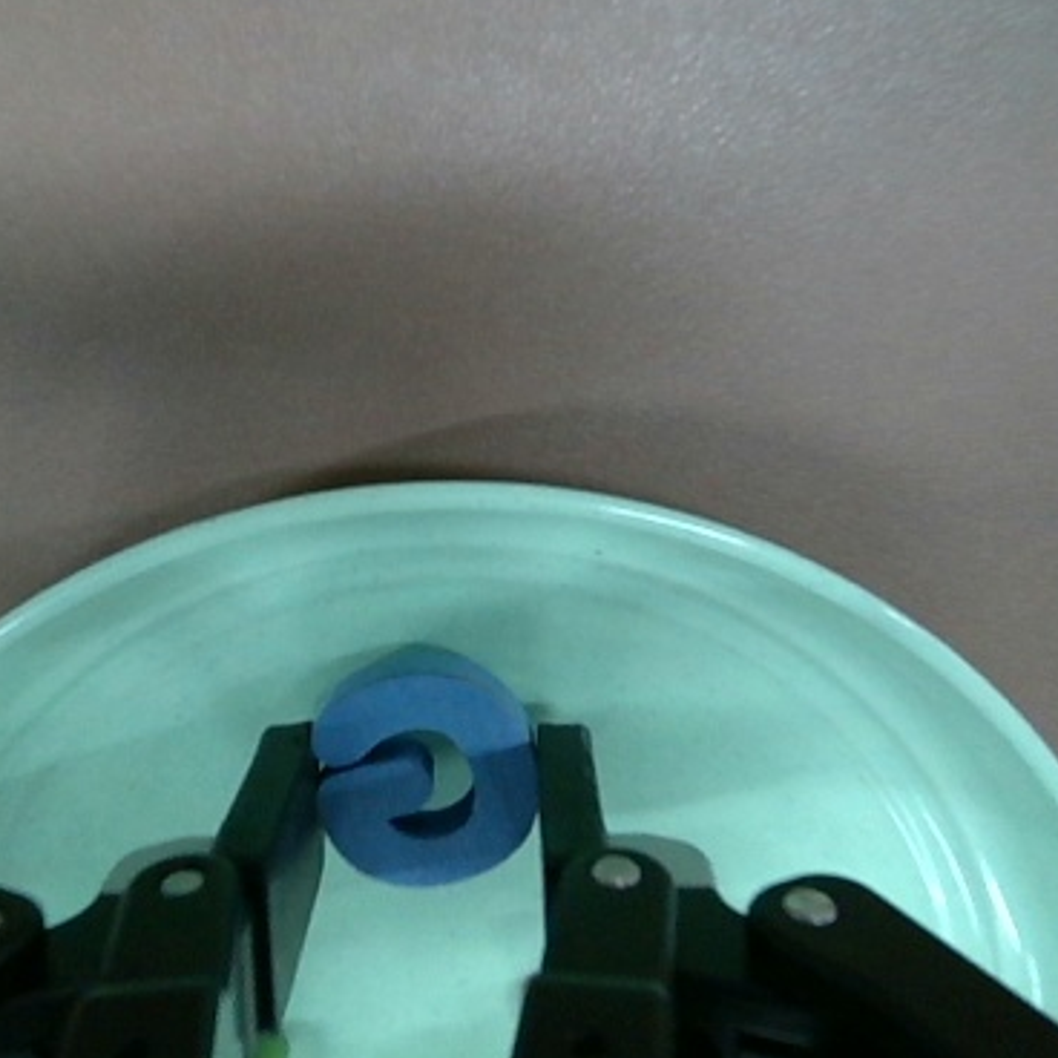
For the blue letter at (412, 774), the width is 2.8 centimeters.
In camera coordinates, the green plate at (838, 679) has a depth of 16.0 centimeters.
The 3D distance between the blue letter at (412, 774) and the green plate at (838, 679) comes to 6.2 centimeters.
